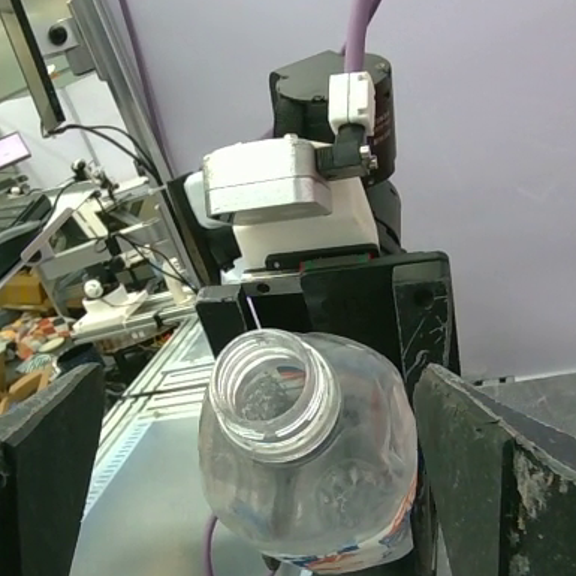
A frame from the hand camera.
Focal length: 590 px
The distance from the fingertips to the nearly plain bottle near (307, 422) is 1.8 centimetres.
